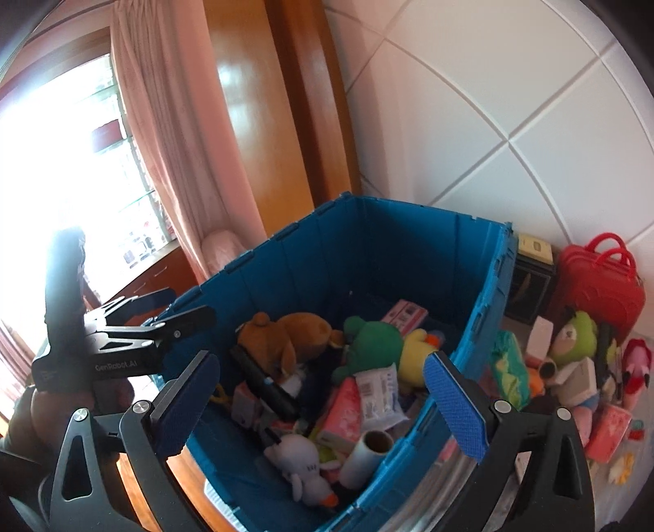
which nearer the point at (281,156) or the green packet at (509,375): The green packet at (509,375)
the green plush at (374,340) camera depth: 41.0 cm
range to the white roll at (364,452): 25.4 cm
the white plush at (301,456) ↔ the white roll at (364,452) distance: 9.2 cm
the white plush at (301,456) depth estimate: 28.4 cm
